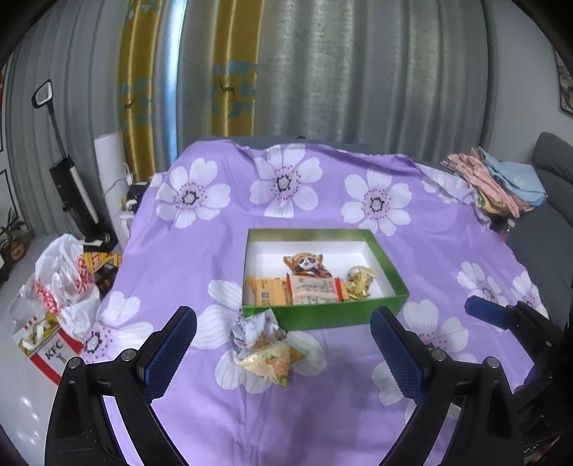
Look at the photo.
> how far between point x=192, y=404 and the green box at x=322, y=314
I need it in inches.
8.9 in
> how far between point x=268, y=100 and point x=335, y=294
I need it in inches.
36.1 in
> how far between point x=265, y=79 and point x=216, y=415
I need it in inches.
44.7 in
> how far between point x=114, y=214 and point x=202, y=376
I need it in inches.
40.6 in
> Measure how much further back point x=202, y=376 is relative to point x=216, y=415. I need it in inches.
1.9 in
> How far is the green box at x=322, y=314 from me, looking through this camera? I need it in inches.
12.2 in
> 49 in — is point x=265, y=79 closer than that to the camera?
yes
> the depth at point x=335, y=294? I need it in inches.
13.3 in
